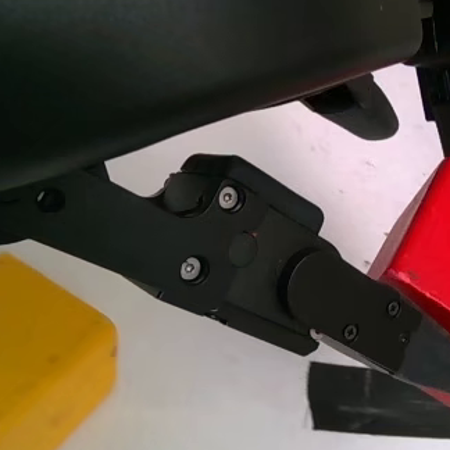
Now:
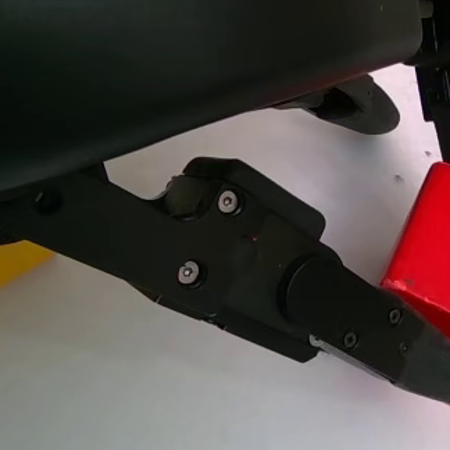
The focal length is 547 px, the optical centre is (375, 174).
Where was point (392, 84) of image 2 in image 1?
[348, 172]
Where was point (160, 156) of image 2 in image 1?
hidden
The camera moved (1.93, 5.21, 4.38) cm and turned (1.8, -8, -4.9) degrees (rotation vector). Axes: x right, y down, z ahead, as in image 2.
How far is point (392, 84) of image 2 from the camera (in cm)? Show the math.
In image 1: (348, 172)
Lens distortion: small
Corrected for the turn = (348, 172) rotated by (-1.8, 8, 4.9) degrees = (424, 190)
Disparity in y = 190 − 84 = 106 px
Pixels from centre = 190 − 174 = 16 px
Depth = (focal length × move down − pixels from centre × move ahead) / disparity = (547 × 5.21 − 16 × 4.38) / 106 = (2849.87 − 70.08) / 106 = 2779.79 / 106 = 26.2 cm
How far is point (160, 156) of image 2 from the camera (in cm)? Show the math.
In image 1: hidden, so can't triangulate
Depth by eye ≈ 18.7 cm
